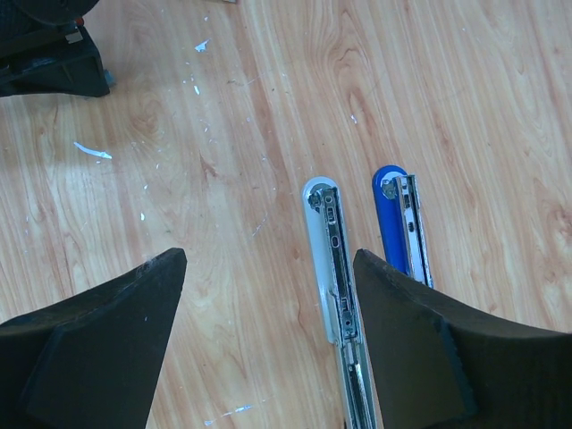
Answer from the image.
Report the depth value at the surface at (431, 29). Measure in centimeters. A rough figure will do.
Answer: About 36 cm
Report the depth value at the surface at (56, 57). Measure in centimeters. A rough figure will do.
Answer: About 23 cm
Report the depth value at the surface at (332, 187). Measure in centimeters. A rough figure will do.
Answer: About 30 cm
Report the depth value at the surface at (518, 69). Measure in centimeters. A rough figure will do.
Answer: About 38 cm
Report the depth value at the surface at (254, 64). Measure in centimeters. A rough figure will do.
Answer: About 33 cm
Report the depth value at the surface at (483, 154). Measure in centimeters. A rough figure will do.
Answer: About 36 cm
